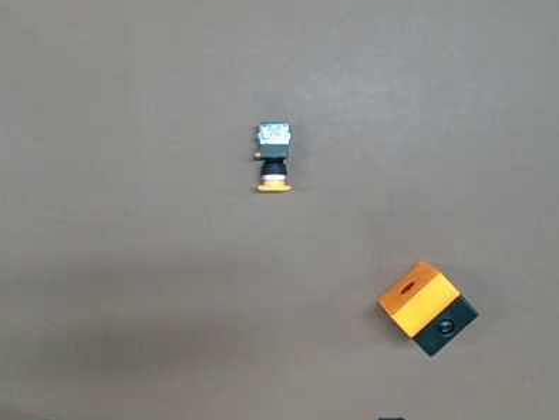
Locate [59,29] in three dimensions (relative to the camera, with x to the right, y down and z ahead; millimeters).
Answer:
(-256, -210, 632)

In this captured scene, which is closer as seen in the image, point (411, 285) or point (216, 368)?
point (411, 285)

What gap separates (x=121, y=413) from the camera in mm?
676

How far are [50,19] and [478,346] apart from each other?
64.4 centimetres

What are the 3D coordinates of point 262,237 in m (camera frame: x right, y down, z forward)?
(-0.021, 0.033, 0.662)

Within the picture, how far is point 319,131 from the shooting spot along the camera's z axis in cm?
65.2

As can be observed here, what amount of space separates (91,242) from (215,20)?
300mm

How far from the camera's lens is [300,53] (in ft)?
2.110

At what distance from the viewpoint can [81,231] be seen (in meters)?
0.654

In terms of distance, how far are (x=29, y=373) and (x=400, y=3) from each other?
2.071 ft

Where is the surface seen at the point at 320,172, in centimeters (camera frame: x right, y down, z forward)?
(4.8, -4.3, 65.7)

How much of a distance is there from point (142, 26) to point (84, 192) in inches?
8.13

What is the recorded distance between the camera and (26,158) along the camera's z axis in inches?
25.38

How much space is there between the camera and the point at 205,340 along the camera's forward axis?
0.671m

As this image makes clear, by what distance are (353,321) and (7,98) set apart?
1.614 feet

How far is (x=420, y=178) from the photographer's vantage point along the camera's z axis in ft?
2.168

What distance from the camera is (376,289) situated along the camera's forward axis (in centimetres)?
67.2

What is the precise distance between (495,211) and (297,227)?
0.774ft

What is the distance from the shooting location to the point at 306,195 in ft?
2.161
